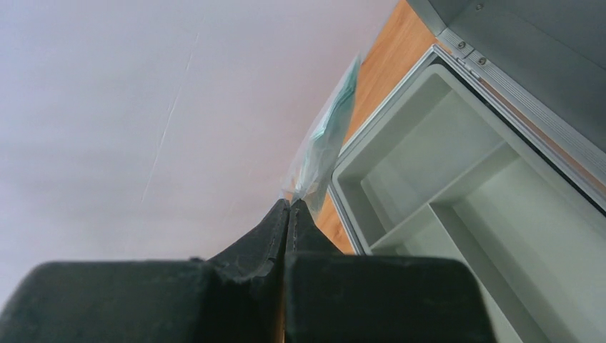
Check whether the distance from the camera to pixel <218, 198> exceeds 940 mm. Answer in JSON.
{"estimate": false}
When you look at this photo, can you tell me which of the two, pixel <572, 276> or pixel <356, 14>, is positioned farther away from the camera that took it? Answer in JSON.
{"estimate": "pixel <356, 14>"}
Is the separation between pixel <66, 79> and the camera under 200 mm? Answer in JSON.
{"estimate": false}
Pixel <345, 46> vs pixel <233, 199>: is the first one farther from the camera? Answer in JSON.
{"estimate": false}
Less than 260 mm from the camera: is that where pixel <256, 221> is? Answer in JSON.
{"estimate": false}
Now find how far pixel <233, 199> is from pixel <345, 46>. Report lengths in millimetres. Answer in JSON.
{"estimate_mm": 311}
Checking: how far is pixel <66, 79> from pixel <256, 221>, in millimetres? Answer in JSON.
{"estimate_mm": 379}
